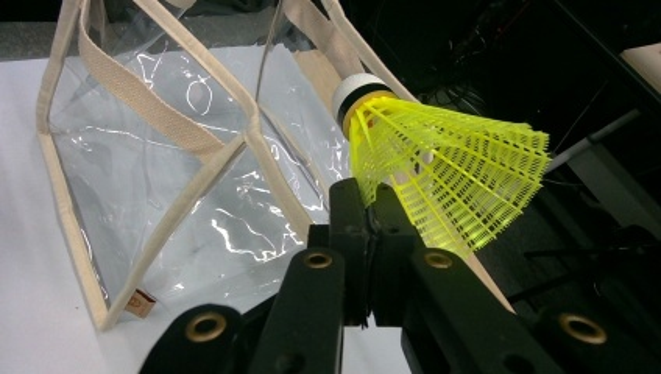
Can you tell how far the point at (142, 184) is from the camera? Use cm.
33.2 centimeters
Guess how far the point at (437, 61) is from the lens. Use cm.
160.1 centimeters
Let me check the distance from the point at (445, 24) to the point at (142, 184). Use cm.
150.1 centimeters
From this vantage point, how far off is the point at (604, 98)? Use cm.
129.1 centimeters
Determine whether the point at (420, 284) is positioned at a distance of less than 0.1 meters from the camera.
Yes
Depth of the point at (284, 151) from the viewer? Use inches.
16.3 inches
